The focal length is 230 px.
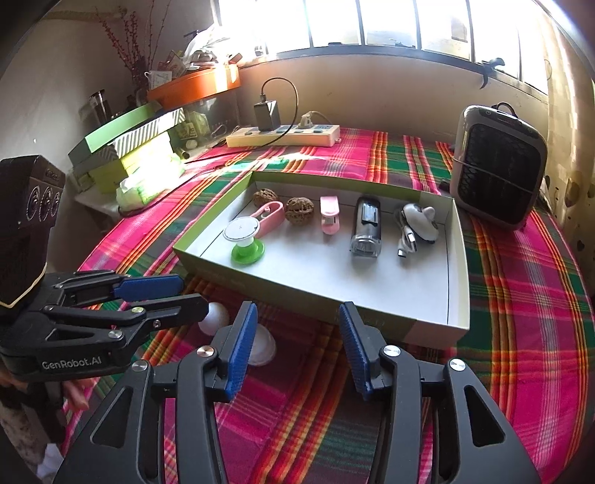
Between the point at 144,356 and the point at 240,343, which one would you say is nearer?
the point at 240,343

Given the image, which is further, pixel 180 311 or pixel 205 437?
pixel 180 311

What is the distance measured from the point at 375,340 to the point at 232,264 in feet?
0.52

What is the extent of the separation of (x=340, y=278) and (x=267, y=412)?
0.389 feet

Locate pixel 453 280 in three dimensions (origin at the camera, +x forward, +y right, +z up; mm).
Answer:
(155, 130, -25)

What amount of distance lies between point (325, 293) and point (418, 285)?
7.9 centimetres

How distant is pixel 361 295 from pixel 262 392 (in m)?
0.10

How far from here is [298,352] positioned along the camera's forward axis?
0.485 feet

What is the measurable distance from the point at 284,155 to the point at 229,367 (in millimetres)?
380

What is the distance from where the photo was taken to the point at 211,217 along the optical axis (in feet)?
0.75

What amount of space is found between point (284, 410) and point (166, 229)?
269 mm

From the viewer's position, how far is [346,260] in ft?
0.65

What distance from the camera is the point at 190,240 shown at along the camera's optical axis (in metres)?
0.21

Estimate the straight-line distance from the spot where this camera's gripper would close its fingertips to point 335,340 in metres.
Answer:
0.04

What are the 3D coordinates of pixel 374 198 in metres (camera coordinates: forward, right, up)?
(0.232, 0.085, 0.055)

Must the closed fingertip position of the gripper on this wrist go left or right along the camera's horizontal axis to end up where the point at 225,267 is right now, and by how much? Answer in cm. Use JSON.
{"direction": "left", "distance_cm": 5.3}

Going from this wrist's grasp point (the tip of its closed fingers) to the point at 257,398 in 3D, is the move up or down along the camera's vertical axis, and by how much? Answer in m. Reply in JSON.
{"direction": "down", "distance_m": 0.061}

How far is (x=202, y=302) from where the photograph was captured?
0.438 feet

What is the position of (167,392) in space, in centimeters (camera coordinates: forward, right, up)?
(6.1, -4.6, -5.1)

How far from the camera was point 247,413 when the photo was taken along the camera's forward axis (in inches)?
4.69

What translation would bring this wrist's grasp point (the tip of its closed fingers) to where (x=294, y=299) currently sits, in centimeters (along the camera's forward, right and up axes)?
(2.3, -0.2, 0.3)

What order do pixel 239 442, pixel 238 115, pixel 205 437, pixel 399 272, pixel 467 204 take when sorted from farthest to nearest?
pixel 238 115 > pixel 467 204 > pixel 399 272 > pixel 239 442 > pixel 205 437

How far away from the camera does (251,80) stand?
1.764ft

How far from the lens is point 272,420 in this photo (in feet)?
0.38

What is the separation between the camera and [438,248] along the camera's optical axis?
19.2 centimetres

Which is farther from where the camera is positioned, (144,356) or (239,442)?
(144,356)

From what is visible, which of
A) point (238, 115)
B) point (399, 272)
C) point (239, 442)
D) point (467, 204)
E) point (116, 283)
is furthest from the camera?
point (238, 115)
